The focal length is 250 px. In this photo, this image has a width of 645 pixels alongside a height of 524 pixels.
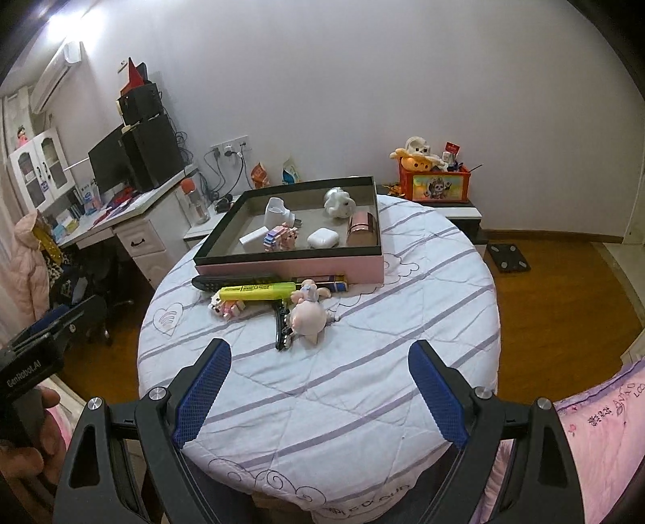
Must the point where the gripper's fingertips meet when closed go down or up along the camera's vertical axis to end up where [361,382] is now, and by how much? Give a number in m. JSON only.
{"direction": "down", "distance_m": 0.069}

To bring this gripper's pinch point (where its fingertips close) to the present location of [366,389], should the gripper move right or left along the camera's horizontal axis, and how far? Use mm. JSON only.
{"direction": "right", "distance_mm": 46}

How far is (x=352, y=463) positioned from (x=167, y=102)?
66.48 inches

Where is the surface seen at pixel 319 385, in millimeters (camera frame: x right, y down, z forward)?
(2, 111, 236)

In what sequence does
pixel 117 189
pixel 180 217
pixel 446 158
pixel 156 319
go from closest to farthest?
pixel 156 319, pixel 446 158, pixel 180 217, pixel 117 189

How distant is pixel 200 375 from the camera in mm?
81

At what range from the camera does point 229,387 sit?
0.813ft

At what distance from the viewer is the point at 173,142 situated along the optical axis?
1.075 m

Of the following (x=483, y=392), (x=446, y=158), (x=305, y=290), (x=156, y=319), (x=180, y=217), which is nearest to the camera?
(x=483, y=392)

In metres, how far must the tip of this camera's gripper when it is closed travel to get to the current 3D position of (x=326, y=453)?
0.132

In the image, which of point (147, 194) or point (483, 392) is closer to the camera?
point (483, 392)

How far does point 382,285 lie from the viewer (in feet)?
1.060

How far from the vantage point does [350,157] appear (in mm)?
1193

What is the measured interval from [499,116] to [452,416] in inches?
59.63

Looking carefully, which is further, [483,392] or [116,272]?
[116,272]

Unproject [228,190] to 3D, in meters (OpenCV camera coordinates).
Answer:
(-0.540, -0.521, 1.379)

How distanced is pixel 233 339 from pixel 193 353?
61 mm

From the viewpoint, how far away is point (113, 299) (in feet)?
4.714

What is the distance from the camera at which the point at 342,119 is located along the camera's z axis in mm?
1054

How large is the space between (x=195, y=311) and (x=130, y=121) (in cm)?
121.4

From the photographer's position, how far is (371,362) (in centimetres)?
24.4

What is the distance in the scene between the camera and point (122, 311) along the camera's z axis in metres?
1.543

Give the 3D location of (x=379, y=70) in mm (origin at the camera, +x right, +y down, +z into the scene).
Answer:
(293, -973, 847)

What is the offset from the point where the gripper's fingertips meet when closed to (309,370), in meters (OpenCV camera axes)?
(-0.010, 0.063, 0.123)

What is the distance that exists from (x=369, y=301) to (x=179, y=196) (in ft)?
4.020

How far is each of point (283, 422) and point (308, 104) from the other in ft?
4.184

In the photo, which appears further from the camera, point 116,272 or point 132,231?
point 116,272
